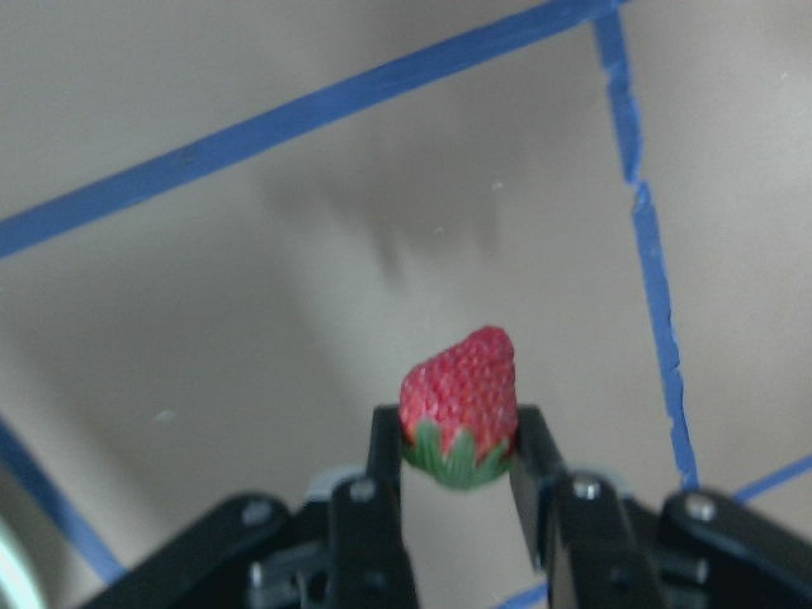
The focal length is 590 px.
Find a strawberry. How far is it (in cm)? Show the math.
Pixel: (458, 411)
Edges: (453, 346), (463, 487)
Size in the image = sqrt((463 - 453)^2 + (487 - 346)^2) = 141 px
Actual size: about 3.5 cm
Depth = focal length * actual size / size in the image = 590 * 3.5 / 141 = 14.6 cm
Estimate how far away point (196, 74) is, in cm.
16.0
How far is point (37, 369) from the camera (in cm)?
18.1
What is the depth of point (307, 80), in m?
0.17
